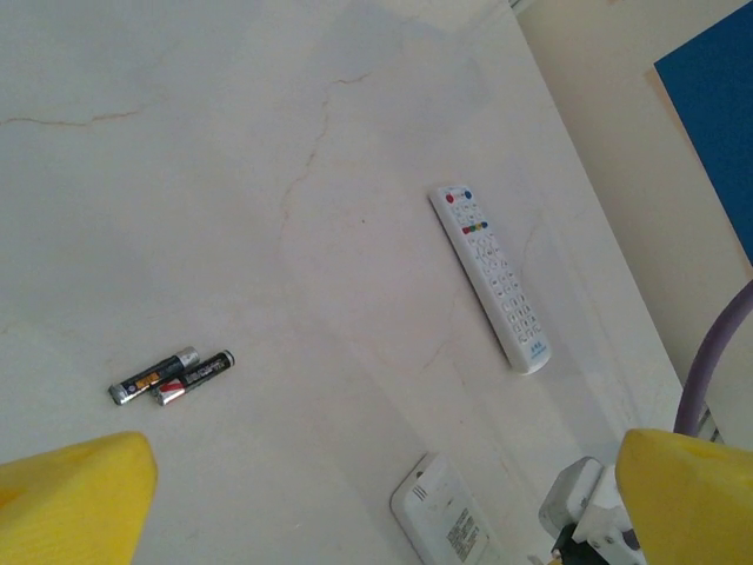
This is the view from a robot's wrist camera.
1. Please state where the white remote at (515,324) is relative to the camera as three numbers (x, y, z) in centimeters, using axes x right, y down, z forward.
[12.1, 3.7, 40.3]
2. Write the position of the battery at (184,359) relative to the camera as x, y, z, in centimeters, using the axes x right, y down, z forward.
[-9.8, 3.9, 23.4]
